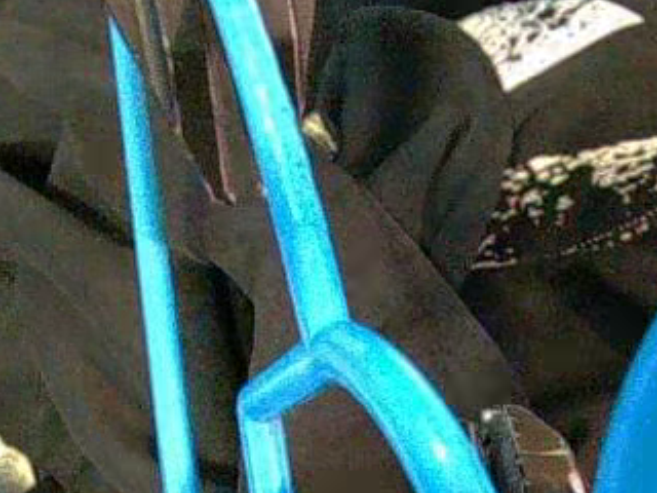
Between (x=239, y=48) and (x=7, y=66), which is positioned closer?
(x=239, y=48)

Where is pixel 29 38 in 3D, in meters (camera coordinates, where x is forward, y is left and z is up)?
(0.238, 0.079, 0.055)

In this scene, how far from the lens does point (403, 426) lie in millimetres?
68

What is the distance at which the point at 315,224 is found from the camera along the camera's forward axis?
99 mm

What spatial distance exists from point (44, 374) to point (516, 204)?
147 millimetres

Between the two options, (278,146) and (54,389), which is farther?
(54,389)

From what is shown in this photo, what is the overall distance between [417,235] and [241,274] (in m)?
0.05

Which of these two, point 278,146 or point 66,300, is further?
point 66,300

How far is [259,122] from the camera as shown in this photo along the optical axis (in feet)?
0.35

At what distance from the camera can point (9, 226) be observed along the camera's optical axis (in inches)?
8.87

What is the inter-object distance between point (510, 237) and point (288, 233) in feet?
0.59

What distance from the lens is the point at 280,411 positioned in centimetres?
11.0

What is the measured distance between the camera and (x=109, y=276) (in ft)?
0.69

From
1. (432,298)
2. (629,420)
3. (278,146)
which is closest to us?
(629,420)

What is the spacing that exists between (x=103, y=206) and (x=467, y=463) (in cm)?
17.2

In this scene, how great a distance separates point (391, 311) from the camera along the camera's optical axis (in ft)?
0.62

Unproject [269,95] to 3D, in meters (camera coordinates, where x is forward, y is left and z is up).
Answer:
(0.109, 0.007, 0.019)

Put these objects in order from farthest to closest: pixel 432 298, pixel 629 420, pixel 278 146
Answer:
pixel 432 298 > pixel 278 146 > pixel 629 420

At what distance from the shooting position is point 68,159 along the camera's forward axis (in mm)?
223

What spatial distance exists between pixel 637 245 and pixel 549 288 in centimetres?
3.3

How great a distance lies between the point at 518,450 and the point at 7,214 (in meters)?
0.18

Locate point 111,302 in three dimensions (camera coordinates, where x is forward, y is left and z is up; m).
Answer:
(0.209, 0.053, -0.014)

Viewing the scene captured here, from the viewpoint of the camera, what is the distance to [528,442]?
0.09m
